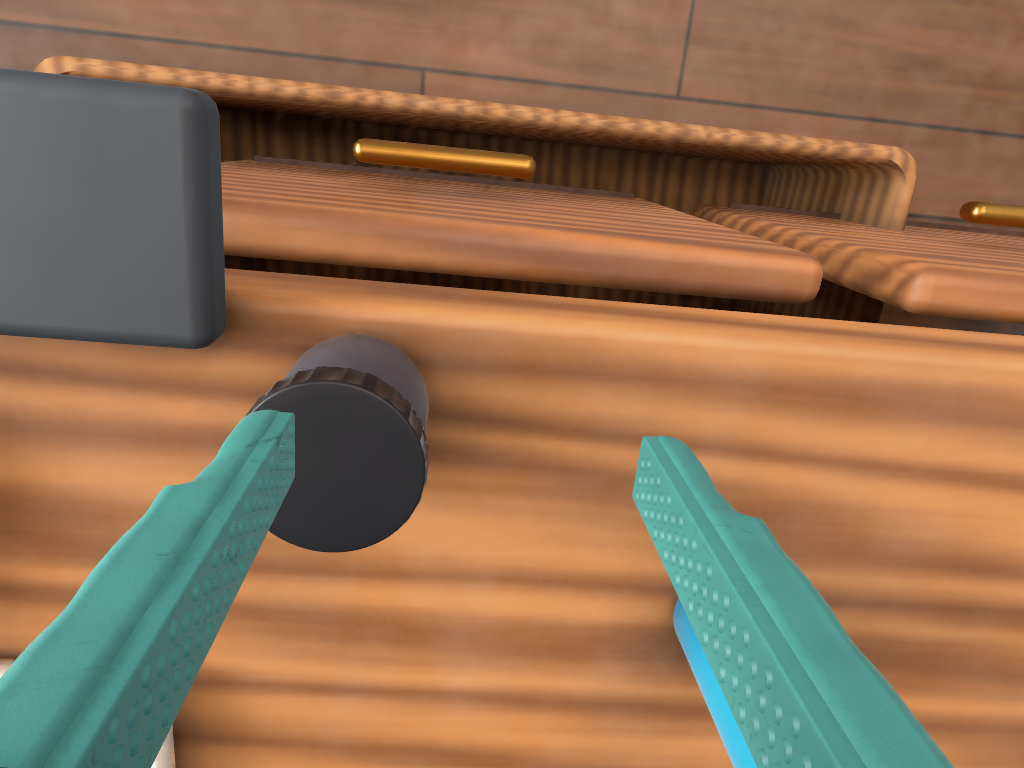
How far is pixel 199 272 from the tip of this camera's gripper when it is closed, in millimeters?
165

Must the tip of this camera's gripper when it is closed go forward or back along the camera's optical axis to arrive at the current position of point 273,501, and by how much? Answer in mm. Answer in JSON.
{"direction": "back", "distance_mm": 24}

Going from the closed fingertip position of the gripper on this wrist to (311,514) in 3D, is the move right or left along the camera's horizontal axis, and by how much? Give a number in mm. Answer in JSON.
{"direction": "left", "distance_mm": 63}

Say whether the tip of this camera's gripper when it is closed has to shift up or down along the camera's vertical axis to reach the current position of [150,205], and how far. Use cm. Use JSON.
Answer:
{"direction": "up", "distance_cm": 8.4}

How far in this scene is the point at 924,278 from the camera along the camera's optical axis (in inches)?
17.71

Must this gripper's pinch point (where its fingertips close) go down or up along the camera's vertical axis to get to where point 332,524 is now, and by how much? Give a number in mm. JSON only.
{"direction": "down", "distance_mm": 34}

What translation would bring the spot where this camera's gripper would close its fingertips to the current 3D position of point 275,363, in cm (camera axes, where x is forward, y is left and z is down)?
(14.7, 9.6, -2.6)

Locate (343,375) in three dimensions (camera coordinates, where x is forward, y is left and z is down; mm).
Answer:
(245, 59, -3)

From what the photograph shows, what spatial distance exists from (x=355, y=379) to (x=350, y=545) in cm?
6.3

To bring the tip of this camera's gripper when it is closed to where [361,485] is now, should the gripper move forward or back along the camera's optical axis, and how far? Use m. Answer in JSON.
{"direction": "forward", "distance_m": 0.085}

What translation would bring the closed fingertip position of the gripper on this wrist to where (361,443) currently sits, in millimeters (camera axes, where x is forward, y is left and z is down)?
(80, 43, 4)

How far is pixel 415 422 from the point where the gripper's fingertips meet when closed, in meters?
0.092

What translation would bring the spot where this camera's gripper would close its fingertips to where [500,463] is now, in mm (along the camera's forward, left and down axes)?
(170, -5, 21)

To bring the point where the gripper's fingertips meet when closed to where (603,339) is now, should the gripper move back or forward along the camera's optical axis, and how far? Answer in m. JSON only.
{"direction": "forward", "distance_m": 0.153}

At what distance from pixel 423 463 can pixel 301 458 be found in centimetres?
4.3

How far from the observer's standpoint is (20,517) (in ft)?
1.084

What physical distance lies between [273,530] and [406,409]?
0.067m

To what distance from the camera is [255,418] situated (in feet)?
0.503

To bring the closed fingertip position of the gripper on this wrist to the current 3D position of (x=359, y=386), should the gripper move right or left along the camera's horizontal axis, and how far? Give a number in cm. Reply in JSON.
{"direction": "left", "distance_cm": 4.2}

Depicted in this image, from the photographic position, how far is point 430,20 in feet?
3.180
